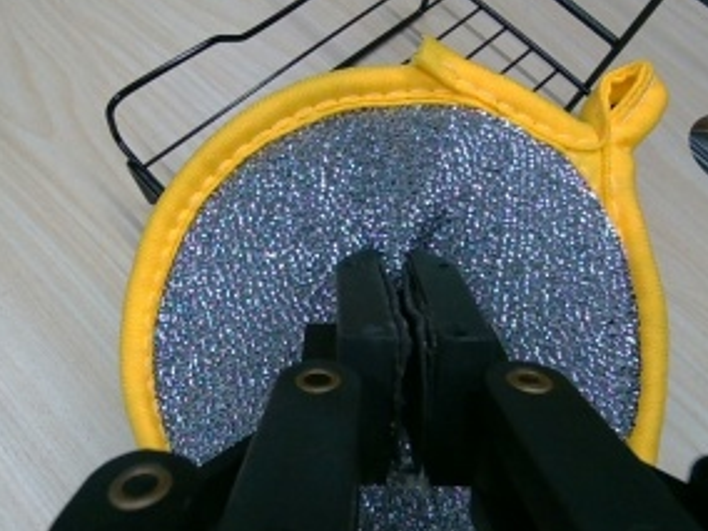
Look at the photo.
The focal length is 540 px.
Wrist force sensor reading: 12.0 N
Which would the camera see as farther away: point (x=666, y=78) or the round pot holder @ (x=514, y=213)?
point (x=666, y=78)

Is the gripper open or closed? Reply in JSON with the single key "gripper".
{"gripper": "closed"}

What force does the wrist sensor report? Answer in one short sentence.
The wrist sensor reports a force of 12.0 N.

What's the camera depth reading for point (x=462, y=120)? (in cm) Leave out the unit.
11.8

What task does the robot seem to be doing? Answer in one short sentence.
It seems to be handling a round, sparkly pad with yellow trim.

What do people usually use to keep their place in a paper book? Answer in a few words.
A bookmark

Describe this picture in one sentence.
A black gripper is over a round, glittery grey pad with a yellow border and loop, with a black wire rack behind it on a light wood-look surface.

